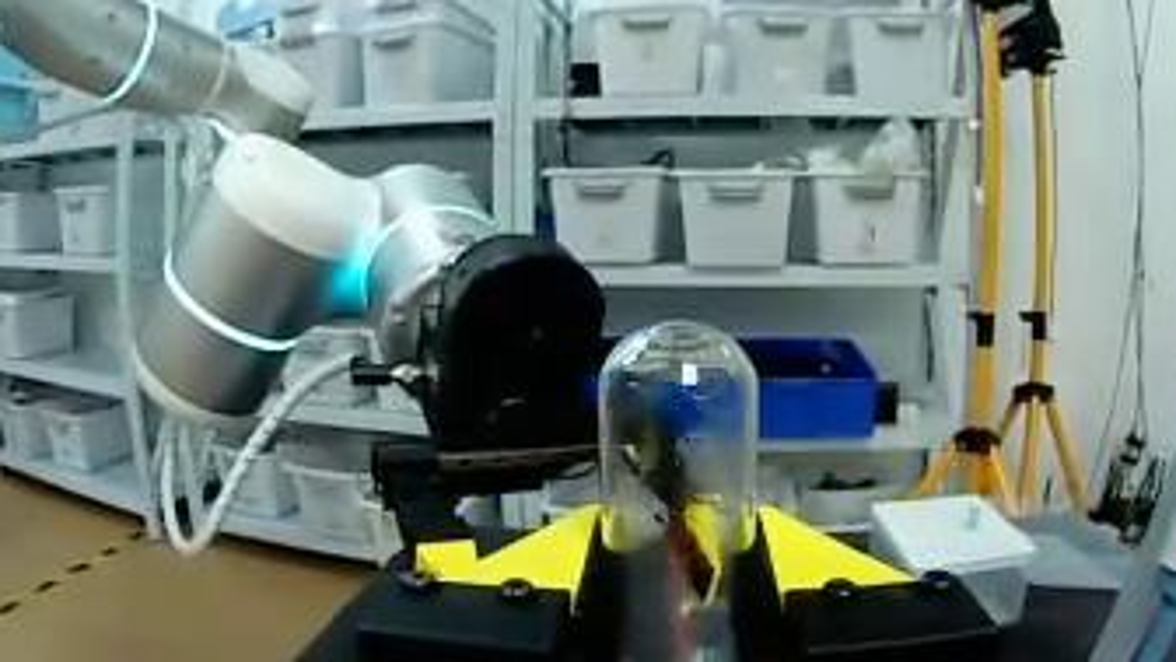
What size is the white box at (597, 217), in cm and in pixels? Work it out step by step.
Actual size ≈ 24.7 cm
Edge pixels: (558, 217), (659, 217)
Size in the image = 659 - 558 = 101 px
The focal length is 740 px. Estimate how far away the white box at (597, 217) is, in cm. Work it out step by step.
Distance = focal length * actual size / size in the image = 740 * 24.7 / 101 = 181.0 cm
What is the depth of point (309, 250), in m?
0.373
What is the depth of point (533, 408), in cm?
30.8
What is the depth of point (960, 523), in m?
0.535
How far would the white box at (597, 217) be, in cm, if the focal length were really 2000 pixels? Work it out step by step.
Distance = focal length * actual size / size in the image = 2000 * 24.7 / 101 = 489.1 cm
